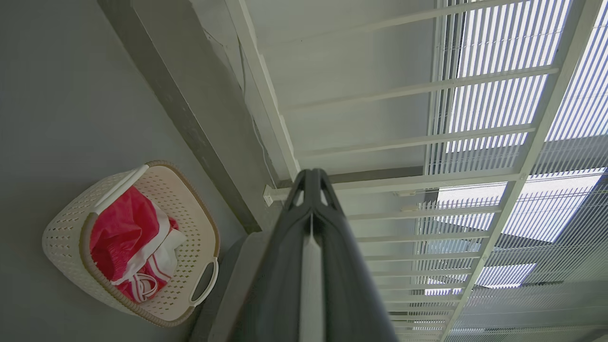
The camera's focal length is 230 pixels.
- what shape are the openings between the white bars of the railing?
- they're long and rectangular.
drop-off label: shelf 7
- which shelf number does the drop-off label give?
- shelf 7
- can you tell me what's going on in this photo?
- a dark gripper points into a grey space with a basket holding red and white fabric on the floor, next to a low ledge and a white-barred railing with slatted panels beyond it.
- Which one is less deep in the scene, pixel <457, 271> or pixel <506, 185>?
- pixel <506, 185>
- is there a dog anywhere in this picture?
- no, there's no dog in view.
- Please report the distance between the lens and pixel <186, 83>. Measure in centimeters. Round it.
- 62 cm
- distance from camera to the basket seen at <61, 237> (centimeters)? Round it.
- 31 cm
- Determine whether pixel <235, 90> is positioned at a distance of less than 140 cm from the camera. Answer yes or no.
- yes
